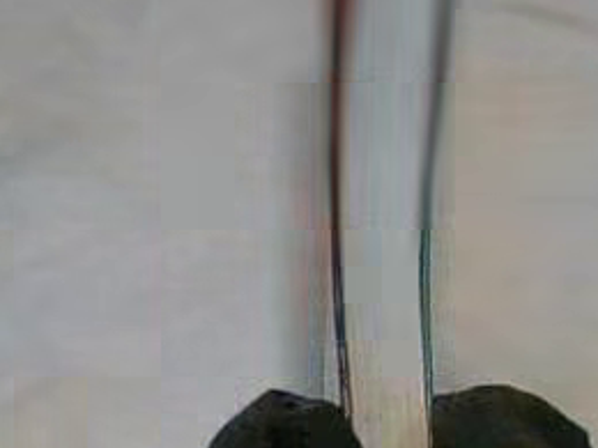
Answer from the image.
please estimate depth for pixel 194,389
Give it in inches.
14.2 inches.
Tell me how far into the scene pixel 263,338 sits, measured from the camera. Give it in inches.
15.1 inches.
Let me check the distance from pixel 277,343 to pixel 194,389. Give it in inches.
1.6 inches.
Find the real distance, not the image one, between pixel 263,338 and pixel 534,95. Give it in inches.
10.2 inches.
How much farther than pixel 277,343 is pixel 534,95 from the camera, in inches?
6.9 inches.
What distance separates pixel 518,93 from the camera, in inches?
22.0 inches.
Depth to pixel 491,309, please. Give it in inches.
15.2 inches.
